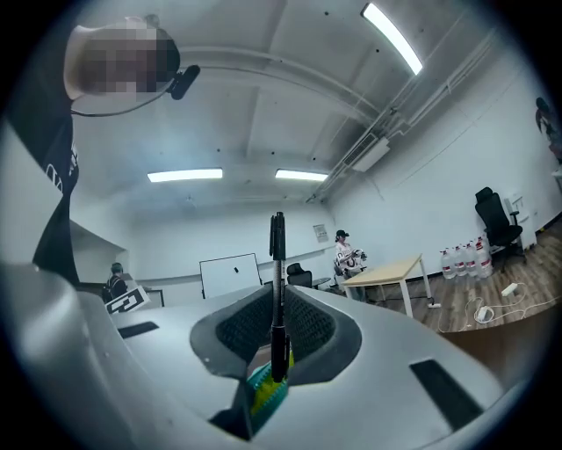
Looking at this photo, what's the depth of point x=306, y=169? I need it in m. 3.39m
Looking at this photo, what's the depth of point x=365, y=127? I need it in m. 2.25m
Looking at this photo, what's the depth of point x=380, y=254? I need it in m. 2.95m
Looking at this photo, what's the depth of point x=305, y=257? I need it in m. 3.66m
